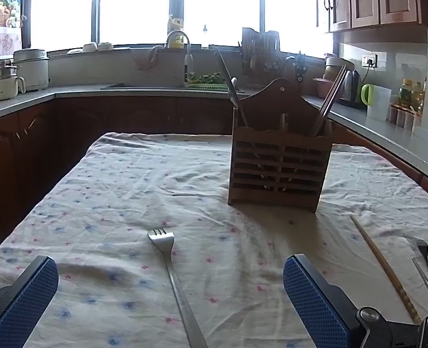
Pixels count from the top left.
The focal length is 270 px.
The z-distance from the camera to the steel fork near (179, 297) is 23.0 centimetres.
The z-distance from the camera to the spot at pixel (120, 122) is 141.5 centimetres.
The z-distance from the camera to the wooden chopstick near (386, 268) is 27.8 centimetres.
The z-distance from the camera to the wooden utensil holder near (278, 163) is 38.0 centimetres.
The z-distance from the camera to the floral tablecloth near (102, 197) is 38.5 centimetres.
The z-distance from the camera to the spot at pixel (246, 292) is 24.4 centimetres.
